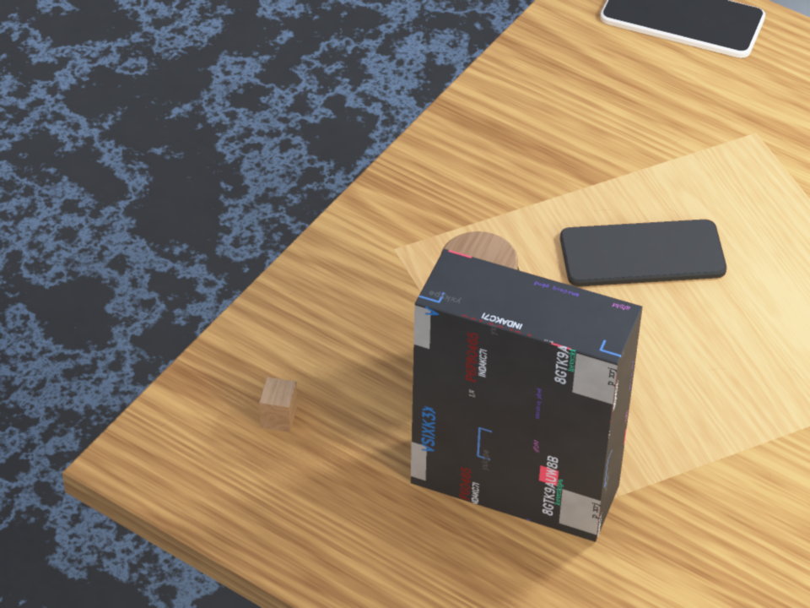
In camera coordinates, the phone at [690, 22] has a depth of 7.3 ft.
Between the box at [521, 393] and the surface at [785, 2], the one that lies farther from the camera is the surface at [785, 2].
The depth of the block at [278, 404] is 6.1 ft.
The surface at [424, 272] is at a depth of 6.6 ft.
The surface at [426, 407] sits 5.8 ft from the camera.
